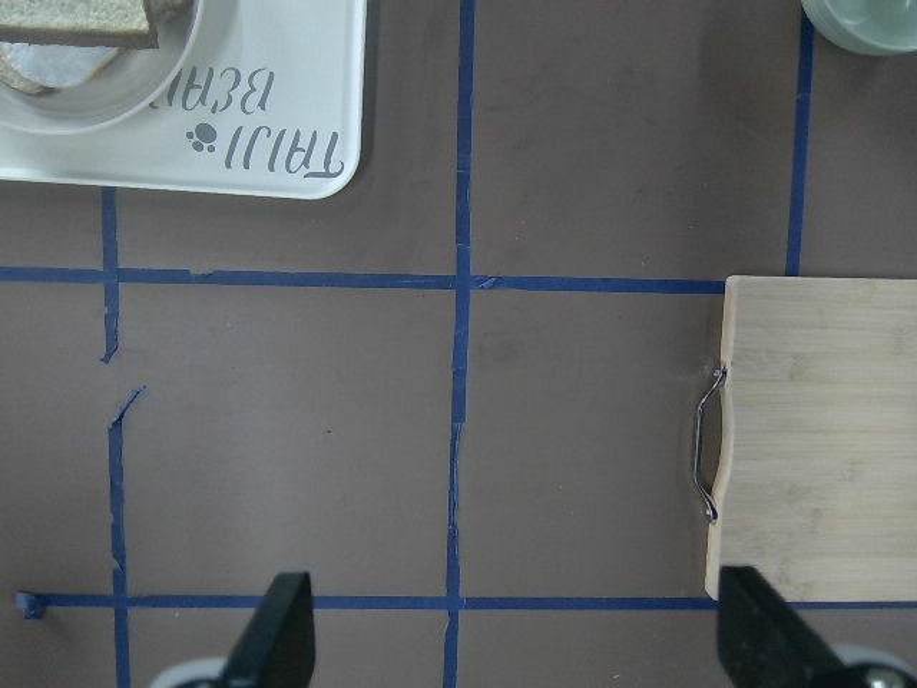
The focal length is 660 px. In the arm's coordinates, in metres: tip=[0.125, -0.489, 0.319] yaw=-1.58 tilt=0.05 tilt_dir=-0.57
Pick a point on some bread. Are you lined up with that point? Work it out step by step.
Bread: pixel (72, 27)
Where the gripper would land: (467, 403)
Error right in the image ≈ -0.230 m
Error up in the image ≈ 0.237 m
Image right, in the arm's axes = (cos(yaw), sin(yaw)) = (cos(-1.58), sin(-1.58)) = (-0.009, -1.000)
Image up, in the arm's axes = (-sin(yaw), cos(yaw)) = (1.000, -0.009)
Move = error right × image right + error up × image up = -0.230 × (-0.009, -1.000) + 0.237 × (1.000, -0.009) = (0.239, 0.228) m
Goal = tip + move = (0.125, -0.489) + (0.239, 0.228) = (0.364, -0.261) m
Length of the move = √(0.239² + 0.228²) = 0.330 m
Lined up (within 0.02 m)? 0.330 ≥ 0.02, so no
